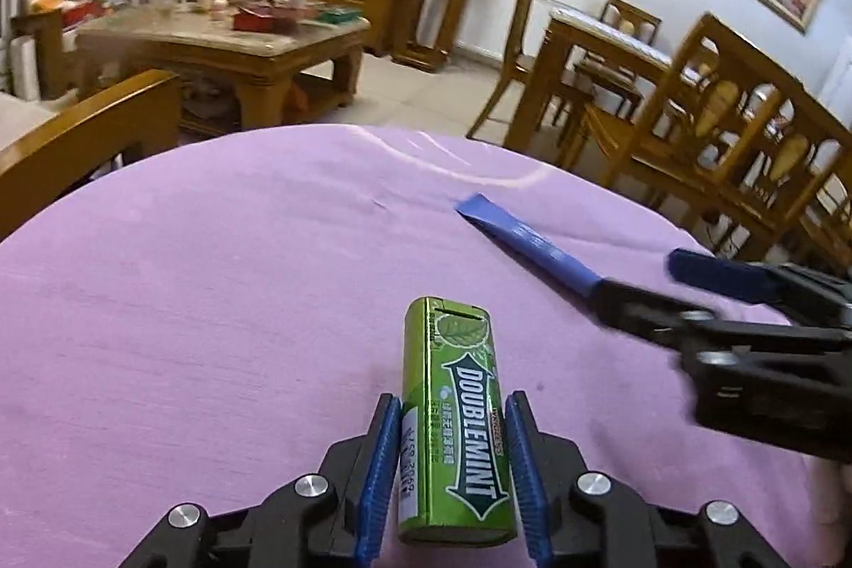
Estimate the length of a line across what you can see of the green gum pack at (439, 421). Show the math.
True size ≈ 2.6 cm
Opposite edges: (403, 421), (500, 421)
Size in the image = 500 − 403 = 97 px
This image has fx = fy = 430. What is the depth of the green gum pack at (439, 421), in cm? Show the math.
Distance = focal length × true size / size in the image = 430 × 2.6 / 97 = 11.5 cm
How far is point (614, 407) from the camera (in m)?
0.172
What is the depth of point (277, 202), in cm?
19.6
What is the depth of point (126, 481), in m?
0.093
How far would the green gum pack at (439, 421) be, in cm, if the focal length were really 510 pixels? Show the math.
Distance = focal length × true size / size in the image = 510 × 2.6 / 97 = 13.7 cm
